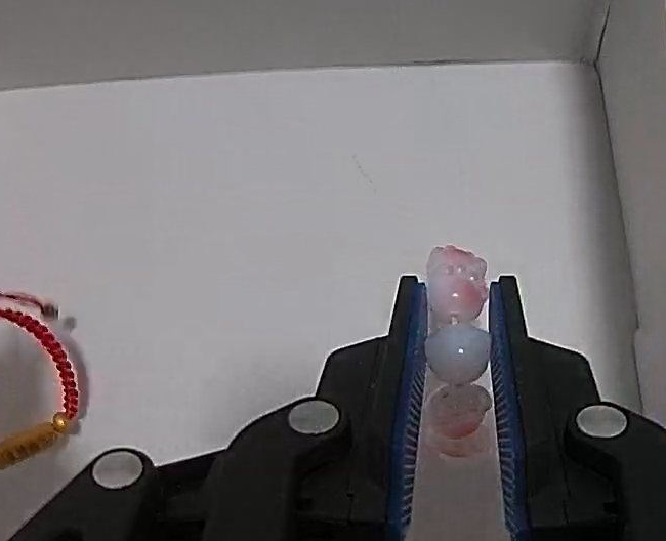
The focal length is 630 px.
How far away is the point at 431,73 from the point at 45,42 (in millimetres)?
172

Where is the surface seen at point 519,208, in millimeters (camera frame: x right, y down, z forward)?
(66, -21, 216)

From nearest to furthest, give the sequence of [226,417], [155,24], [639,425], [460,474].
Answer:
[639,425]
[460,474]
[226,417]
[155,24]

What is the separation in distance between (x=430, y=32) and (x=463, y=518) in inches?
6.85

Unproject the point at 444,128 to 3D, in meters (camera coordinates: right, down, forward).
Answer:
(0.042, -0.054, 0.232)

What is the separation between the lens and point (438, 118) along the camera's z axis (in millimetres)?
234

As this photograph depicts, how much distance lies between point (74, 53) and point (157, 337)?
130mm

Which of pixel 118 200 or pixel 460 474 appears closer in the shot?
pixel 460 474

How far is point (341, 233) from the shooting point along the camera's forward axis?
8.92 inches

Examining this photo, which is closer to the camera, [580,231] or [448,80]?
[580,231]

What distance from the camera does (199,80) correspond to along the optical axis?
0.862 ft

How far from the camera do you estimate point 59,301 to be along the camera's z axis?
0.240m

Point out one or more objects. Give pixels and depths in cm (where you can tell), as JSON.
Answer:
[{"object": "open white box", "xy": [263, 9], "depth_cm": 22.1}, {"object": "red cord bracelet", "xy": [2, 378]}]

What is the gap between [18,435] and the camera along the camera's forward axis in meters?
0.221

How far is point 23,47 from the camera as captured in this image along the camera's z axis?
253 millimetres

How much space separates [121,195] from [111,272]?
0.108 feet

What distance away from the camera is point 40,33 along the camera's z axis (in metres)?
0.243

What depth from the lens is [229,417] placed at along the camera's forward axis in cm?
21.2
